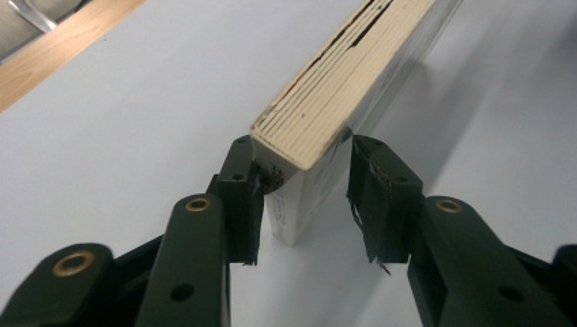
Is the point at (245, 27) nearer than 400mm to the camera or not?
Yes.
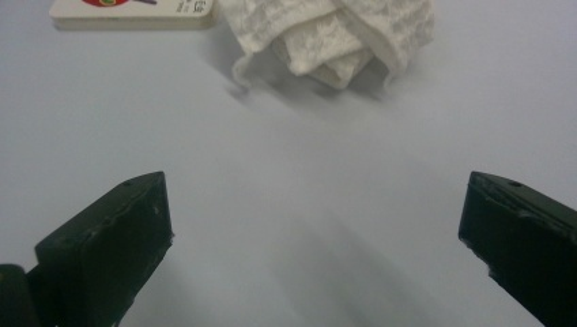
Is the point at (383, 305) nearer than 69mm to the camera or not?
No.
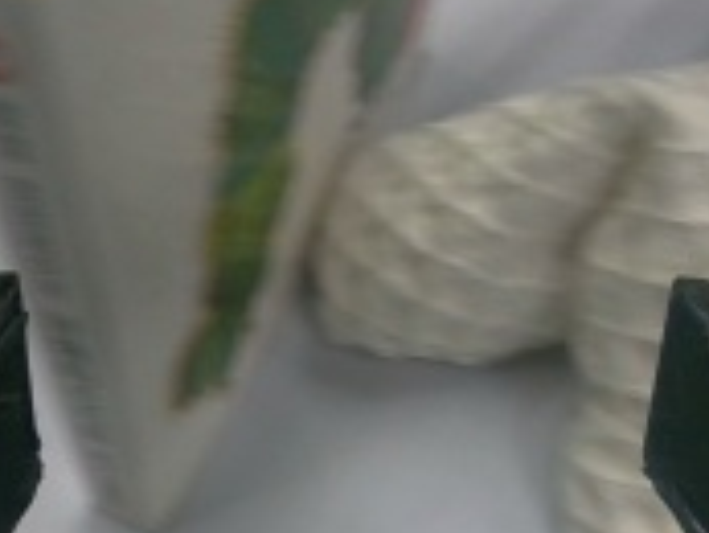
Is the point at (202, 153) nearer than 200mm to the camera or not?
Yes.
